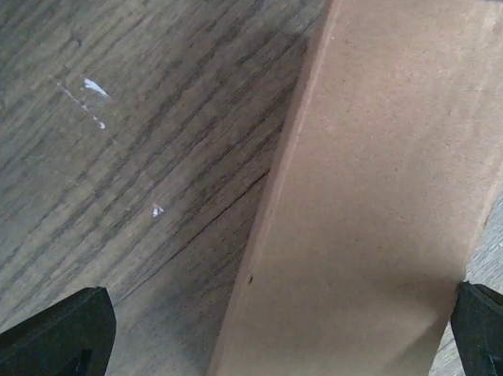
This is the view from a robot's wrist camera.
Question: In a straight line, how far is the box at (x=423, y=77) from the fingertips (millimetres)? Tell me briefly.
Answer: 66 mm away.

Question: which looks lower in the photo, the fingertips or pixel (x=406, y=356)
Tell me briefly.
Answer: Pixel (x=406, y=356) is lower in the photo.

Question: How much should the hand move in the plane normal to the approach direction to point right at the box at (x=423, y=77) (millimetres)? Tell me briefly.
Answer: You'd move 32 mm to the right and 56 mm up.

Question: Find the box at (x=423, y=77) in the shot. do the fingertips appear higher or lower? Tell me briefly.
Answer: The fingertips are lower in the shot.

